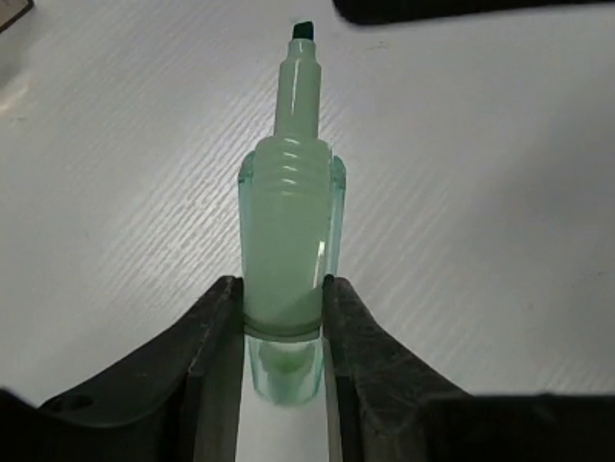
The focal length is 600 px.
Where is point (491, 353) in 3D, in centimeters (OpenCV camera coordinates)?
(7.8, 5.2, 25.6)

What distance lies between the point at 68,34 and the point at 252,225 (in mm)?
205

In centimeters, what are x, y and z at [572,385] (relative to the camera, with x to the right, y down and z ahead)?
(11.1, 6.5, 25.2)

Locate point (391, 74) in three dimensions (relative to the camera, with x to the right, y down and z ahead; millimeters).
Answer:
(41, -76, 291)

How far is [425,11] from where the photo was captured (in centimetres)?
8.1

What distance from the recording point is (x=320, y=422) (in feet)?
0.810

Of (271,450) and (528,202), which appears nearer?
(271,450)

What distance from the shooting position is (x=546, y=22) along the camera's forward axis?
0.989 ft

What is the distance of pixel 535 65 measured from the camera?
29.4cm

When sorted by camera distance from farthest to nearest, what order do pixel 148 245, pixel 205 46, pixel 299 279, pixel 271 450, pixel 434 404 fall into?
pixel 205 46 → pixel 148 245 → pixel 271 450 → pixel 299 279 → pixel 434 404

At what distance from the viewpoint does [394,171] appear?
0.277m

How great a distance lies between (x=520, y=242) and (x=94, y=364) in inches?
7.56

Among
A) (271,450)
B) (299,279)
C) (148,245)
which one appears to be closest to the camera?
(299,279)

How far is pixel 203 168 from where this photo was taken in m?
0.276

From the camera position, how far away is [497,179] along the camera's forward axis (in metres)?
0.277

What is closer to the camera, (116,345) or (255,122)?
(116,345)

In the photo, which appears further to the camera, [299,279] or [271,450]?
[271,450]

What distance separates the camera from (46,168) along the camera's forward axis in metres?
0.274

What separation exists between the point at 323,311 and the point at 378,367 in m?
0.049

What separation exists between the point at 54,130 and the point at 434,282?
18.8cm

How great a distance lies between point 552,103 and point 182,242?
0.615 ft

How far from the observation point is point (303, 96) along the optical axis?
0.490 feet

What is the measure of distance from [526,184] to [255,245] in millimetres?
177
